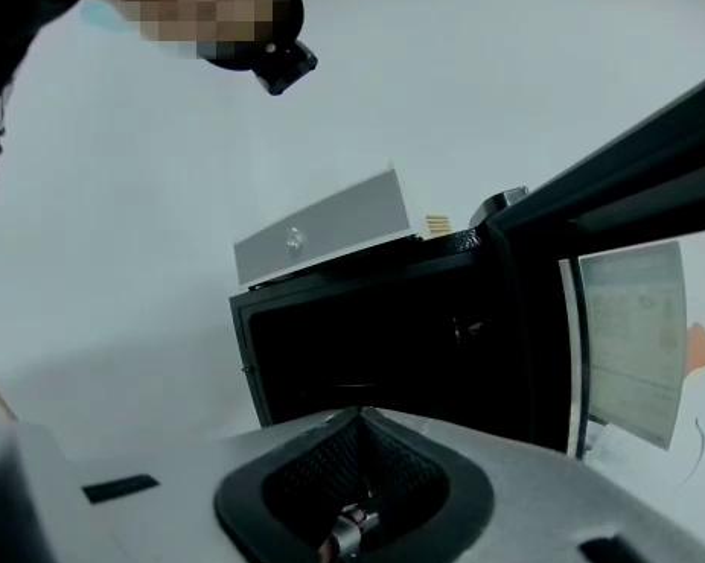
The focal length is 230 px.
How much farther the surface at (241, 108) is than the surface at (550, 149) from the camera: 35 cm.
A straight line from the surface at (416, 174) to the surface at (293, 279) would be 43 cm long.
Straight-line distance, the surface at (241, 108) to the surface at (495, 157): 91 cm.
